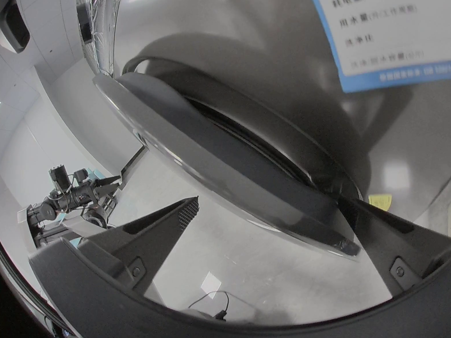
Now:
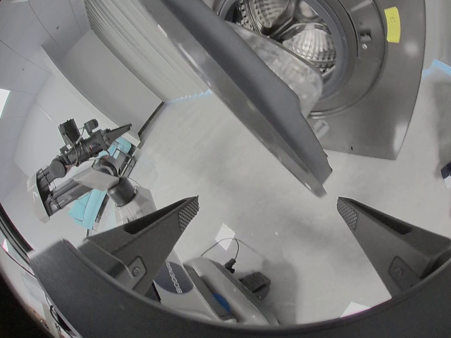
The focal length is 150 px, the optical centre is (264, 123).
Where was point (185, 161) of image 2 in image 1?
hidden
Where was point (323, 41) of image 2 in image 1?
hidden
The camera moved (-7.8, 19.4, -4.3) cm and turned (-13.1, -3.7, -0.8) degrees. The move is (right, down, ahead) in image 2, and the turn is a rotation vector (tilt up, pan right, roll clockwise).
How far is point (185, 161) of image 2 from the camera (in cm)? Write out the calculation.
Match in image 1: hidden, so can't triangulate
Depth ~ 117.8 cm
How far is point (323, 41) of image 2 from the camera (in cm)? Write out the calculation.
Match in image 1: hidden, so can't triangulate
Depth ~ 51.6 cm
